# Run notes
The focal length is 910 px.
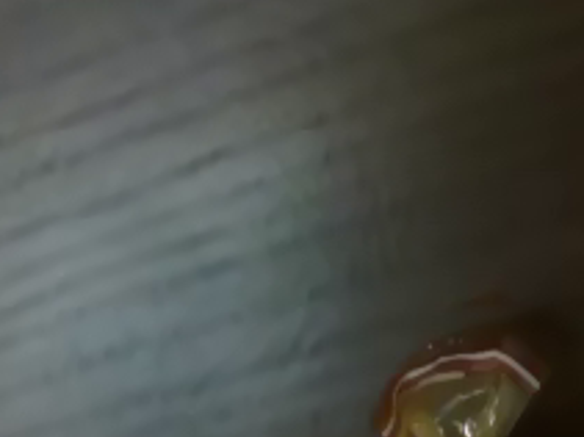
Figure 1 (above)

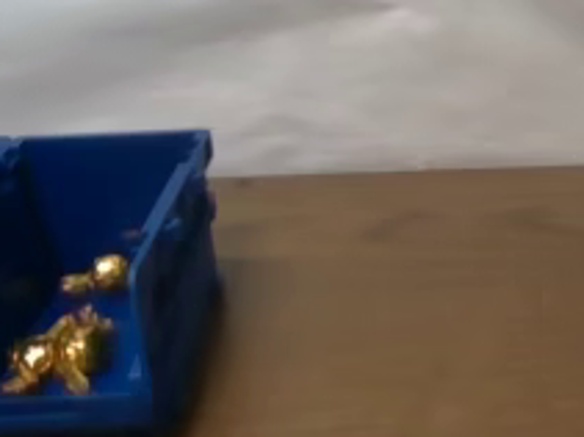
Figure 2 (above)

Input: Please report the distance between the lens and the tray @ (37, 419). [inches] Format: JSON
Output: {"value_in": 14.7}
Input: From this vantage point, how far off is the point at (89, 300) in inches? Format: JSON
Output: {"value_in": 19.4}
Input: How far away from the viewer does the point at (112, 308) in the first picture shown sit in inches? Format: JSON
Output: {"value_in": 4.4}
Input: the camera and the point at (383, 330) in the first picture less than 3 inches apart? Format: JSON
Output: {"value": false}
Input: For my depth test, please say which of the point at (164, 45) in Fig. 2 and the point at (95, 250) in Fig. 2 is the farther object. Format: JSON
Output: {"value": "point at (164, 45) in Fig. 2"}
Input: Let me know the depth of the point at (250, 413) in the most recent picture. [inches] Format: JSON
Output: {"value_in": 15.8}
